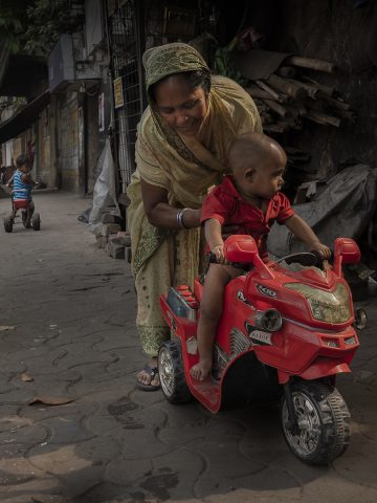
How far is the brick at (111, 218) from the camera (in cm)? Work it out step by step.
Edge pixels: (101, 218), (121, 218)
True span ≈ 28.7 cm
Apparent span = 121 - 101 = 20 px
Focal length ≈ 600 px
Depth = focal length * true span / apparent span = 600 * 28.7 / 20 = 861.0 cm
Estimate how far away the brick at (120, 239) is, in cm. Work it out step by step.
Edge pixels: (108, 238), (130, 242)
True span ≈ 29.7 cm
Apparent span = sqrt((130 - 108)^2 + (242 - 238)^2) = 22 px
Depth = focal length * true span / apparent span = 600 * 29.7 / 22 = 810.0 cm
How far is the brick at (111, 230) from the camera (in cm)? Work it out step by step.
Edge pixels: (100, 230), (120, 230)
True span ≈ 27.4 cm
Apparent span = 120 - 100 = 20 px
Depth = focal length * true span / apparent span = 600 * 27.4 / 20 = 822.0 cm
